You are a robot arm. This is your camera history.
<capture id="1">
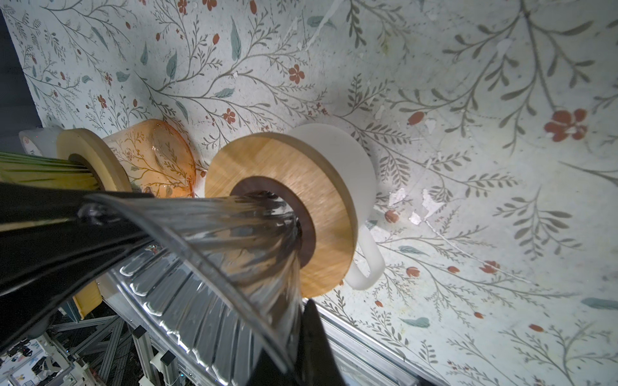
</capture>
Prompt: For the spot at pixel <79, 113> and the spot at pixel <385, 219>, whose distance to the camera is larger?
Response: the spot at pixel <79, 113>

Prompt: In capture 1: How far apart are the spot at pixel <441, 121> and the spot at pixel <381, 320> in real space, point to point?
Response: 20.3 centimetres

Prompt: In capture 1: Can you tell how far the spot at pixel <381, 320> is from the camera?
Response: 24.2 centimetres

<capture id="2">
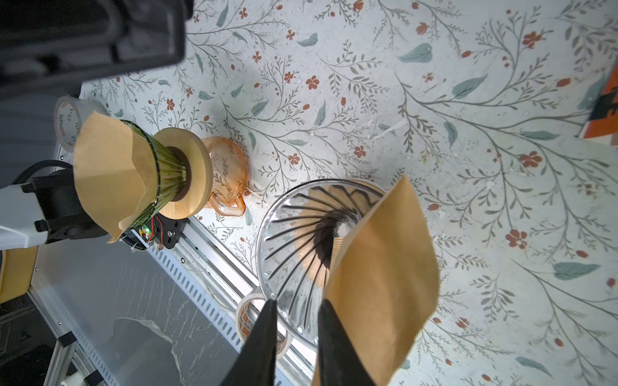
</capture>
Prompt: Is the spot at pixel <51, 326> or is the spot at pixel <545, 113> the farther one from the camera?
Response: the spot at pixel <51, 326>

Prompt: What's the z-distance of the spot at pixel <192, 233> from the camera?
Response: 38.3 centimetres

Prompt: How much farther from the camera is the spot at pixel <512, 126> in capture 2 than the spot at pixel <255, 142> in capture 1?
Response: 10.1 centimetres

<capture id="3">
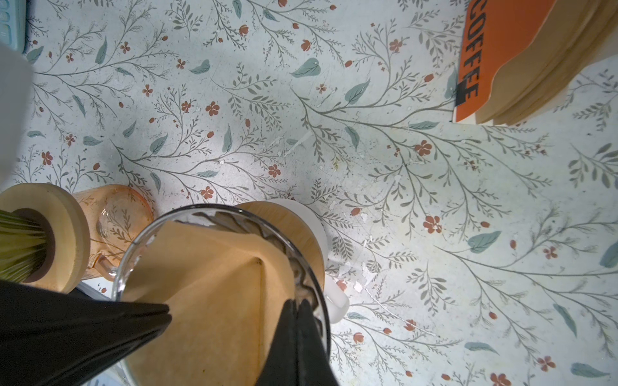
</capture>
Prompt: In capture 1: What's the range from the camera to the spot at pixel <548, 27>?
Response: 11.8 centimetres

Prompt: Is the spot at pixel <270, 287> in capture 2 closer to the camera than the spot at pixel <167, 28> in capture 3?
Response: yep

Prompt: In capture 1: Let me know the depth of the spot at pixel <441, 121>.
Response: 15.4 centimetres

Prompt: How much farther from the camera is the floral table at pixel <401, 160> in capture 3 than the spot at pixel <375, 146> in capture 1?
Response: 5.3 centimetres

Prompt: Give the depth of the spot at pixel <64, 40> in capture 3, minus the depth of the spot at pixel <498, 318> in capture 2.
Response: 6.2 centimetres

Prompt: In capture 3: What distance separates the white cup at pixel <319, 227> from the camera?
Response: 24.4 centimetres

